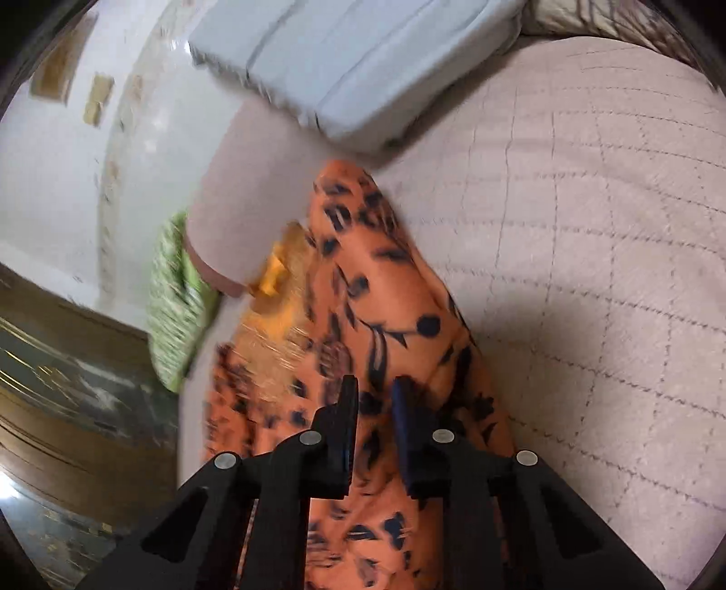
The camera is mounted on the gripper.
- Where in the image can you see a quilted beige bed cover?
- column 589, row 227
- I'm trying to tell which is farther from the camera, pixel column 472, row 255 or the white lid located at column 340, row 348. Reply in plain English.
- I don't see a white lid.
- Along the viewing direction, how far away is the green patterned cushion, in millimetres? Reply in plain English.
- 541mm.
